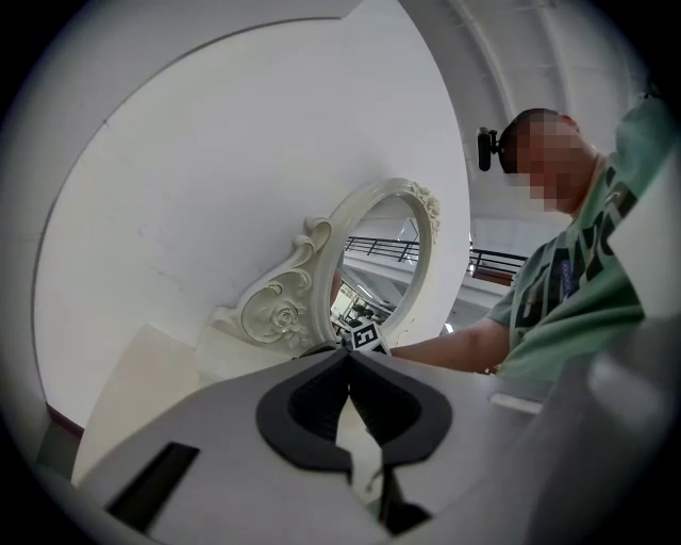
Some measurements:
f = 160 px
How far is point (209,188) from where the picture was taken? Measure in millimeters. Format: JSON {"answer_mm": 243}
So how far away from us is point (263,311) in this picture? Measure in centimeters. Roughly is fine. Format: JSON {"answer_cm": 33}
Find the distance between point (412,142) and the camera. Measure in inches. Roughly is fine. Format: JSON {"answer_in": 20}
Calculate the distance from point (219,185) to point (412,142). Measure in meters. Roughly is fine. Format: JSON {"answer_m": 0.68}
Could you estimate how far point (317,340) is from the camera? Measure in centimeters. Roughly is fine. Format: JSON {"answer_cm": 42}
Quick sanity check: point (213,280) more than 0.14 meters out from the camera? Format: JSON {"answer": true}
